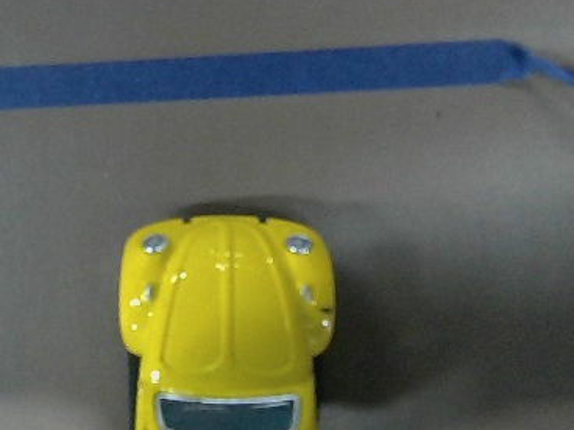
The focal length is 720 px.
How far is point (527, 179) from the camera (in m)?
0.174
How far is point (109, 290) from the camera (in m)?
0.185
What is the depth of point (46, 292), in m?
0.186
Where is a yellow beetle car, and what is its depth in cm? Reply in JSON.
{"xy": [225, 293], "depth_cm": 16.0}
